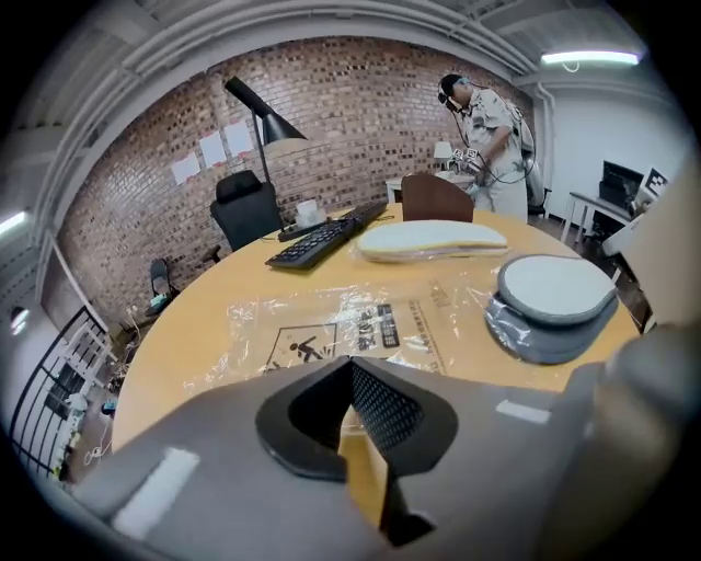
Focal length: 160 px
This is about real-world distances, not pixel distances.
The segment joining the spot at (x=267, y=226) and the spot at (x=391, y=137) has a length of 1.453m.
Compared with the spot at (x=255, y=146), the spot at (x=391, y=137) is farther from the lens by 0.214m.
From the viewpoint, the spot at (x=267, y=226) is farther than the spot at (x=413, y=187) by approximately 0.872m.
